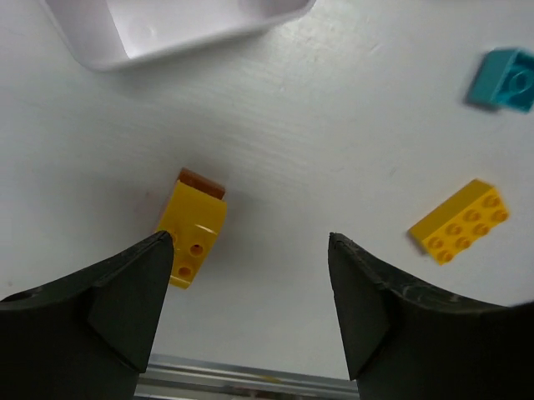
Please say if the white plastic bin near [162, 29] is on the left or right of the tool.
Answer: left
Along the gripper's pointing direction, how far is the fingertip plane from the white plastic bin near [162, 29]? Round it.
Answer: about 4 inches
